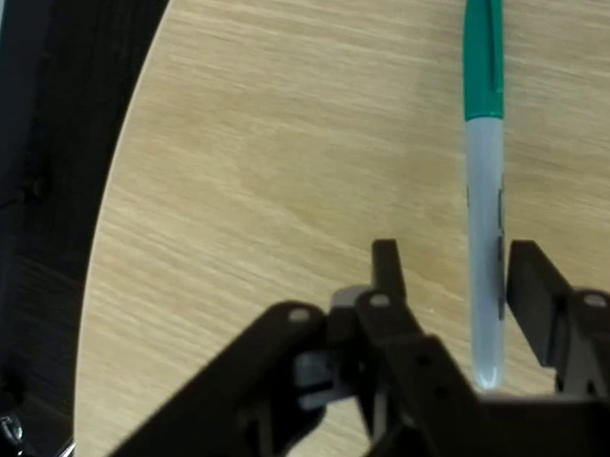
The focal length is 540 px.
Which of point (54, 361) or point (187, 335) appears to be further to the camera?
point (54, 361)

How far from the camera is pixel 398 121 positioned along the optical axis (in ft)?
0.660

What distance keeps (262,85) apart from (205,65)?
26 mm

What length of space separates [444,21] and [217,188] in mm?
112

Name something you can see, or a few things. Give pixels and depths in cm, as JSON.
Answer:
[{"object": "marker", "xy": [485, 169], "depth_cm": 16.6}]

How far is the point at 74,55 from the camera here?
1.137 metres

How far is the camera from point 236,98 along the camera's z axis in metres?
0.223

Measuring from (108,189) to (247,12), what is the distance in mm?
100

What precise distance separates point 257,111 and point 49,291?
3.921 ft

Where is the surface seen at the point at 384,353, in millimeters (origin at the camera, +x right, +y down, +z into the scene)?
(15, 23, 98)

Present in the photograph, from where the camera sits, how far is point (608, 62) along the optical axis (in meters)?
0.173

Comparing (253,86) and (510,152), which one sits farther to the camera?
(253,86)

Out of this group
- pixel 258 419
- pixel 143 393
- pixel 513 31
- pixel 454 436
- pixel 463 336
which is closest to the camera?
pixel 454 436

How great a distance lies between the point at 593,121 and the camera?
17.7cm

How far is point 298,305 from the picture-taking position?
12.2 centimetres

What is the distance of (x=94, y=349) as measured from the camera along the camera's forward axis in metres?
0.265

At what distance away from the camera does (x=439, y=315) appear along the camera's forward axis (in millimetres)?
206

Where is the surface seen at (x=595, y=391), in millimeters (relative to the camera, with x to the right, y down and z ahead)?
(51, 29, 92)
